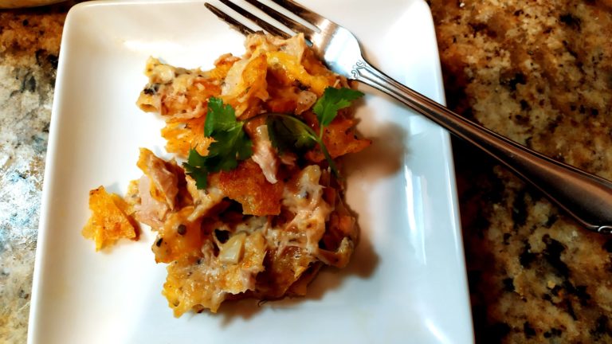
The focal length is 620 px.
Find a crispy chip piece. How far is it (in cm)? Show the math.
Location: (250, 189)
Endpoints: (220, 172), (280, 205)
Apparent size = sqrt((280 - 220)^2 + (205 - 172)^2) = 68 px
Actual size: about 2.8 cm
Depth = focal length * actual size / apparent size = 620 * 2.8 / 68 = 25.5 cm
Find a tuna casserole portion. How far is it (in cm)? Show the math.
Location: (260, 181)
Endpoints: (215, 310), (268, 36)
Apparent size = sqrt((268 - 215)^2 + (310 - 36)^2) = 279 px
Actual size: about 11.6 cm
Depth = focal length * actual size / apparent size = 620 * 11.6 / 279 = 25.8 cm
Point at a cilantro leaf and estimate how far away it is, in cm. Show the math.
Location: (221, 145)
Endpoints: (200, 188), (233, 108)
Apparent size = sqrt((233 - 200)^2 + (188 - 108)^2) = 87 px
Actual size: about 3.4 cm
Depth = focal length * actual size / apparent size = 620 * 3.4 / 87 = 24.2 cm
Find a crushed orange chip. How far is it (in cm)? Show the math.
Location: (108, 219)
Endpoints: (100, 186), (114, 243)
Apparent size = sqrt((114 - 100)^2 + (243 - 186)^2) = 59 px
Actual size: about 2.5 cm
Depth = focal length * actual size / apparent size = 620 * 2.5 / 59 = 26.3 cm
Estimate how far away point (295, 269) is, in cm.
25.2
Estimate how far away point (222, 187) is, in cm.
25.1
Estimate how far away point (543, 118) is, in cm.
30.2
